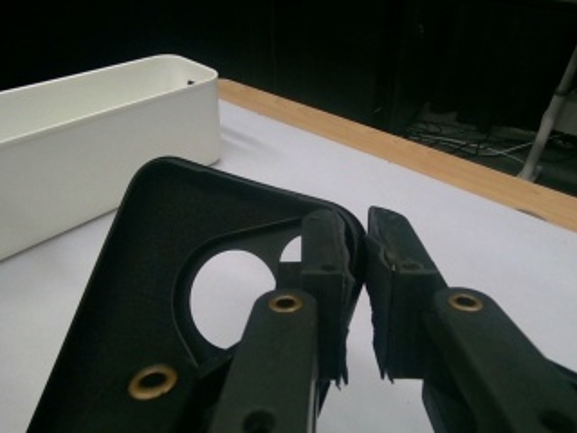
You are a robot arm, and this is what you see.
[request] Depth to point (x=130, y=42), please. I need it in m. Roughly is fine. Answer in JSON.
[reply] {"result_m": 1.21}
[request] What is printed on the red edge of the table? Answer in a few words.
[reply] The edge is wood-coloured, with no visible print.
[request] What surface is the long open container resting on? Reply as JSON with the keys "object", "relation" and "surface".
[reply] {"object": "long open container", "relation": "on", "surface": "white-covered tabletop"}
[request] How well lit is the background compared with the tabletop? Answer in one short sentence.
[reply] The background is very dark, while the tabletop is much brighter.
